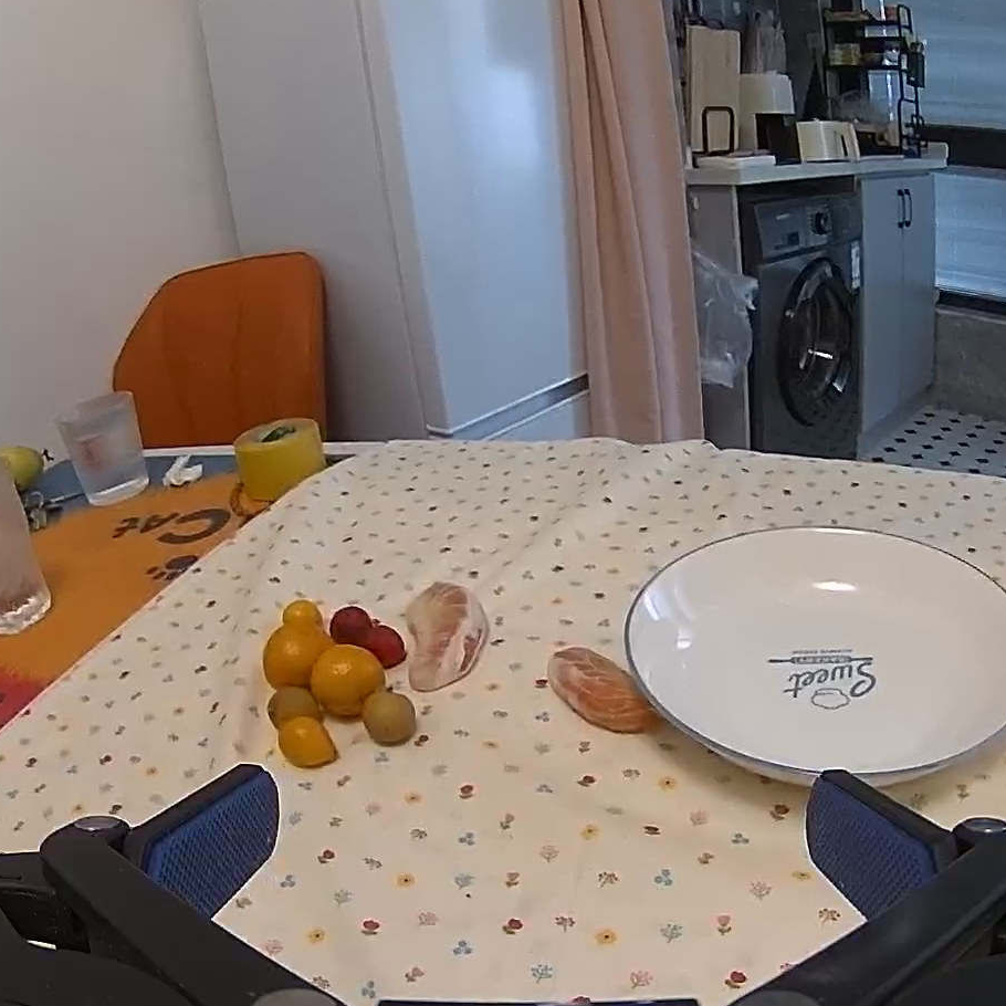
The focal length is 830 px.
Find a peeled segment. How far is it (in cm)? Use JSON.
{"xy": [450, 627], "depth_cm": 45.8}
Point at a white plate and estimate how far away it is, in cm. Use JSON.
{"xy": [800, 651], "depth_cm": 42.1}
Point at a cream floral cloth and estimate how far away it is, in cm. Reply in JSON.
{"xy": [517, 851], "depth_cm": 33.5}
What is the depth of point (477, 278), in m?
1.18
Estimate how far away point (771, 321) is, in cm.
175.3
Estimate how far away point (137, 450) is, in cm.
76.5
